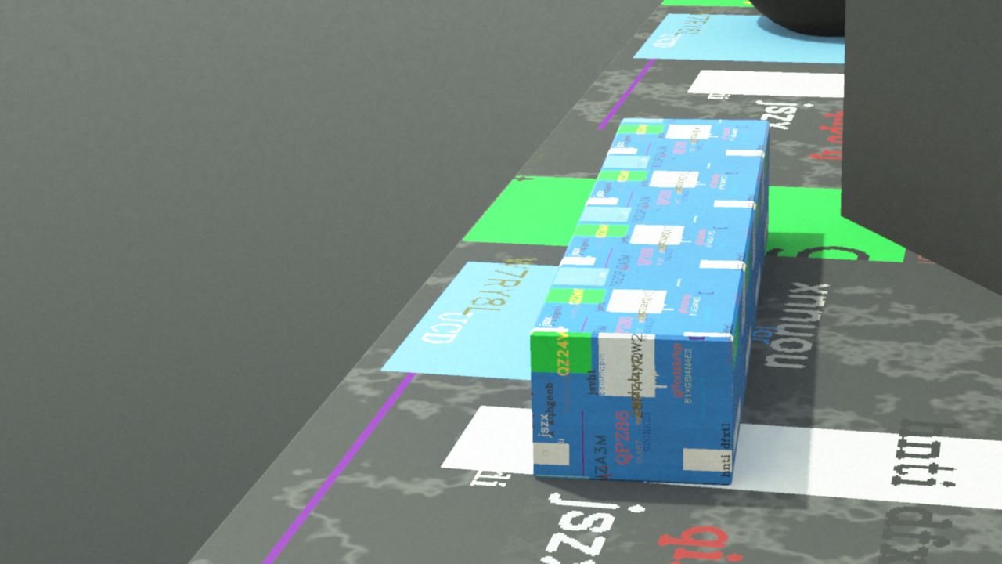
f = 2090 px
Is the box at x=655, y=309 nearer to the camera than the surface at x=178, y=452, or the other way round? the box at x=655, y=309
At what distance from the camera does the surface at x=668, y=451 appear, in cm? 47 centimeters
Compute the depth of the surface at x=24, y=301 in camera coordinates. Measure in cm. 310 centimeters
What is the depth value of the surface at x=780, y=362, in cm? 55 centimeters
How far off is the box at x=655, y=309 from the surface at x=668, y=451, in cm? 3 centimeters
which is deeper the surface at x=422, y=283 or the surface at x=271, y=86 the surface at x=271, y=86
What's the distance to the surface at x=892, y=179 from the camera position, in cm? 63 centimeters
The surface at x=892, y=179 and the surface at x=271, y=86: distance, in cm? 377 centimeters
